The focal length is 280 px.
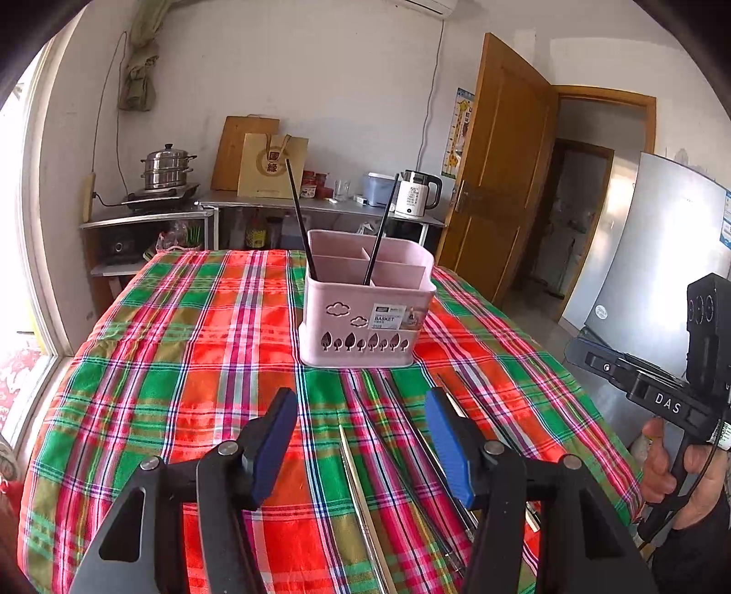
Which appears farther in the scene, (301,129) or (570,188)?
(570,188)

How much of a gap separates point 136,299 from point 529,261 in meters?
3.65

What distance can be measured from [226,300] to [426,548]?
0.42m

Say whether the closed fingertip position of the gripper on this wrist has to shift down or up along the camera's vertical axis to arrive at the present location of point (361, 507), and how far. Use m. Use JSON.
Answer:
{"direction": "down", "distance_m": 0.117}

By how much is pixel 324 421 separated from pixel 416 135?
5.876 feet

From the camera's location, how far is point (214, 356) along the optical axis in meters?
0.30

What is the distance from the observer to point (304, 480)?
20.6 cm

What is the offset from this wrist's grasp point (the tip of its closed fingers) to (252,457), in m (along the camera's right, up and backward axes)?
(-0.032, -0.005, 0.060)

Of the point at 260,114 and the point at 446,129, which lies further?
the point at 446,129

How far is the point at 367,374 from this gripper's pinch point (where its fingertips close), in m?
0.20

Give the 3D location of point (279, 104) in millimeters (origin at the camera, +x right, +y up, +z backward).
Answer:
(-457, 1197, -1171)

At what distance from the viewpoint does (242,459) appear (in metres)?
0.07

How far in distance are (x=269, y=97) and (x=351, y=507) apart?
1.74 meters

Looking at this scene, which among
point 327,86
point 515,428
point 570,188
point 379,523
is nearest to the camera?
point 379,523

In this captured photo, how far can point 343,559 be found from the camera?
0.15 metres

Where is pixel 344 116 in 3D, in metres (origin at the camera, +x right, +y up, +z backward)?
(-0.101, 1.175, -1.309)

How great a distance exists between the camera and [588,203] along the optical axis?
99.78 inches

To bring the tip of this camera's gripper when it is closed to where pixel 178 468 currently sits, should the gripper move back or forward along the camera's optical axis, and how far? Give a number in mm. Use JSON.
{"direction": "back", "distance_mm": 67}

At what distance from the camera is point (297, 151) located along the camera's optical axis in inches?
44.89

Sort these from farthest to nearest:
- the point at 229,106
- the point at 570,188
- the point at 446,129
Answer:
the point at 570,188 > the point at 446,129 > the point at 229,106

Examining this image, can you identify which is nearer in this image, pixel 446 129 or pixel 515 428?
pixel 515 428

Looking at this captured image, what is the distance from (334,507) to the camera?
18.9 centimetres

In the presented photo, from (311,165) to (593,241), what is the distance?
8.719 feet

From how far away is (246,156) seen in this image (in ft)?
3.49

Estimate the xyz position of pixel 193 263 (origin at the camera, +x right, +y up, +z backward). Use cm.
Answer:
(-34.9, 11.7, -50.1)

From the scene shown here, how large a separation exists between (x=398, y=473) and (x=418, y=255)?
264 millimetres

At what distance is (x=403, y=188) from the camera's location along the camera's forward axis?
125.4cm
